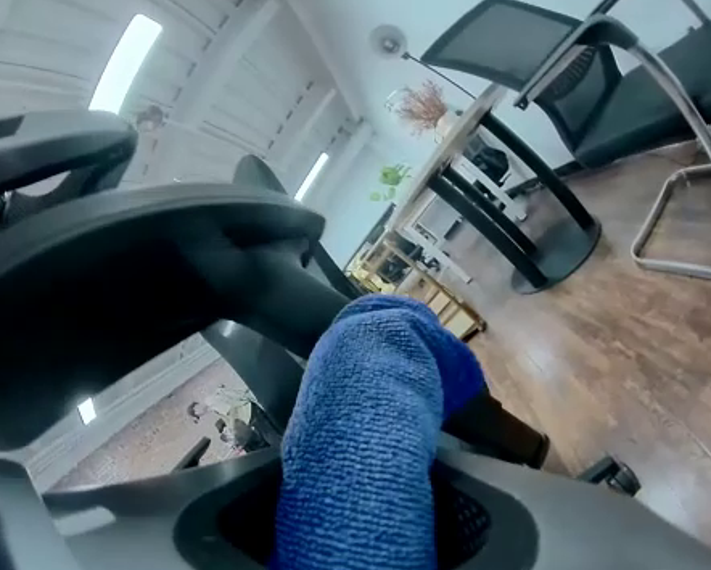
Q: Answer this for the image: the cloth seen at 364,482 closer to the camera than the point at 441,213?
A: Yes
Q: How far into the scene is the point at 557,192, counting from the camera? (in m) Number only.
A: 0.93
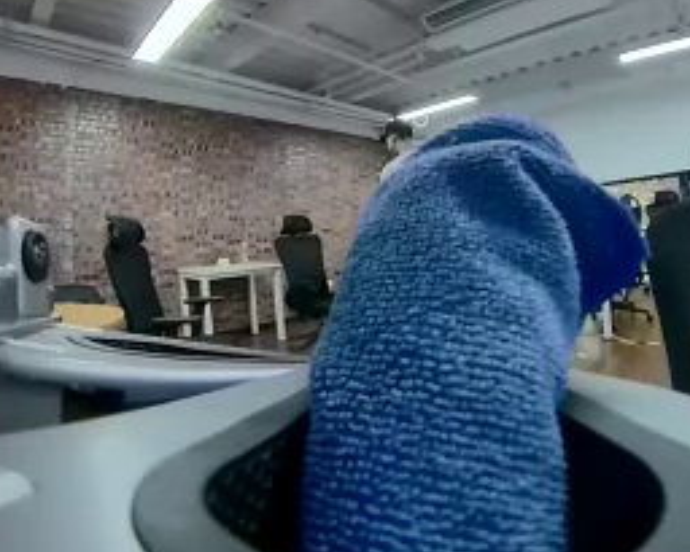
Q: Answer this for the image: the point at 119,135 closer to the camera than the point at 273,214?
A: Yes
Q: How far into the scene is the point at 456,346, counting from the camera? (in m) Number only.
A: 0.07
